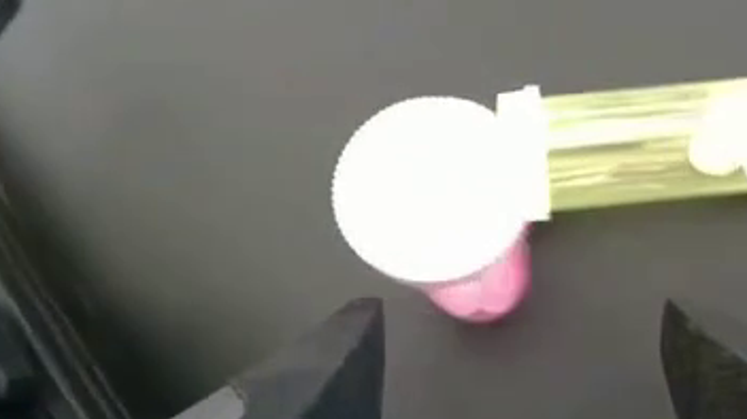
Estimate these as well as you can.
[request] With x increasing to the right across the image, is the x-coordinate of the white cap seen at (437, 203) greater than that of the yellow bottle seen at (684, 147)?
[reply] no
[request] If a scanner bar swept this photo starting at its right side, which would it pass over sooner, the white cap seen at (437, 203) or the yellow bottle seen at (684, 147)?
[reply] the yellow bottle
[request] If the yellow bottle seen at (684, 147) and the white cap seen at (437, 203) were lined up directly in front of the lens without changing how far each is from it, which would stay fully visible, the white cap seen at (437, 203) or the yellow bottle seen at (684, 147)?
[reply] the white cap
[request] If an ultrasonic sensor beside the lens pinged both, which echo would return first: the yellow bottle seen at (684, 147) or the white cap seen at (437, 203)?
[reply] the white cap
